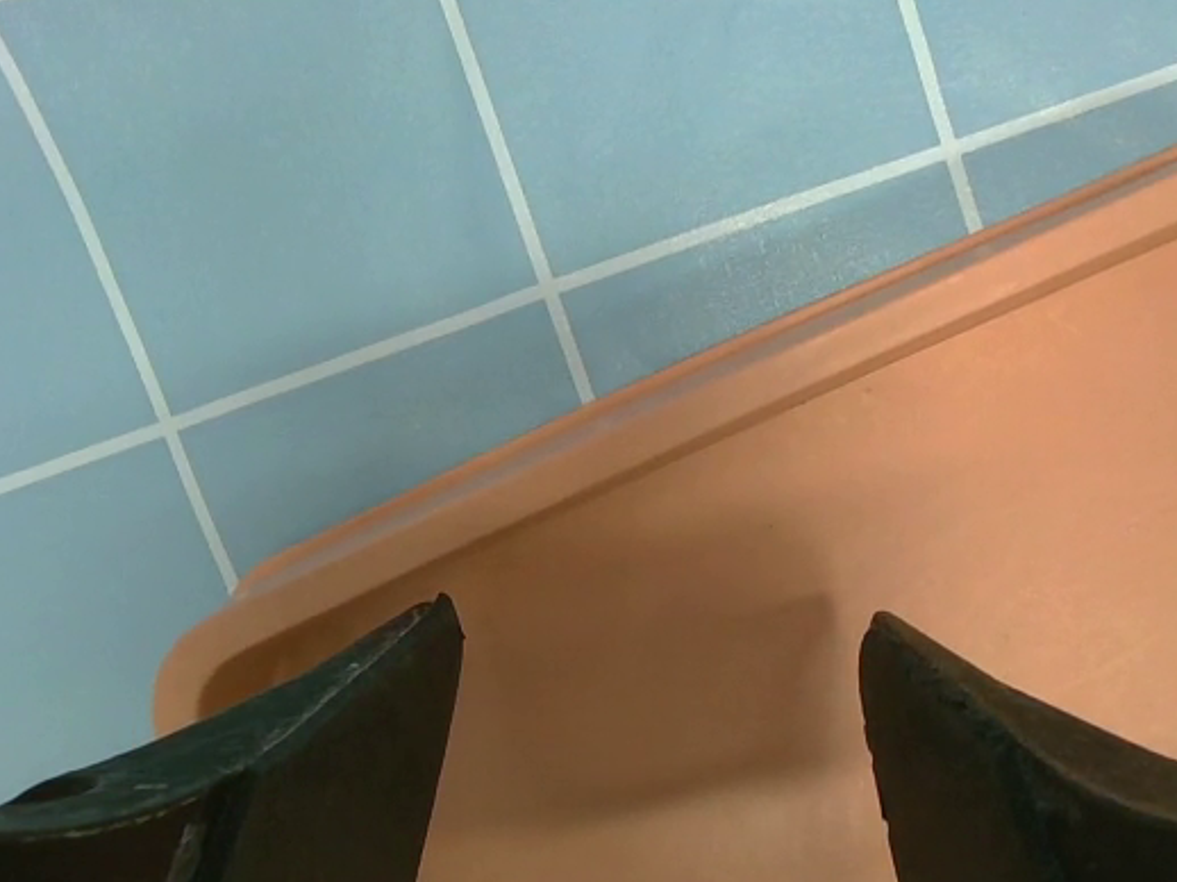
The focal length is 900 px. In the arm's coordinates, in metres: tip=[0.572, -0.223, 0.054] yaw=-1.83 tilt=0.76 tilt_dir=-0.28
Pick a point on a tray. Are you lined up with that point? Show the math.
Tray: pixel (1098, 439)
Where the gripper would land if lowered straight down: (654, 592)
Gap right in the image ≈ 0.086 m
Gap up in the image ≈ 0.031 m
Image right, in the arm's axes = (cos(yaw), sin(yaw)) = (cos(-1.83), sin(-1.83)) = (-0.256, -0.967)
Image up, in the arm's axes = (-sin(yaw), cos(yaw)) = (0.967, -0.256)
Move = gap right × image right + gap up × image up = 0.086 × (-0.256, -0.967) + 0.031 × (0.967, -0.256) = (0.008, -0.091) m
Goal = tip + move = (0.572, -0.223) + (0.008, -0.091) = (0.580, -0.314) m
Length of the move = √(0.008² + (-0.091)²) = 0.091 m
Lined up (within 0.02 m)? 0.091 ≥ 0.02, so no
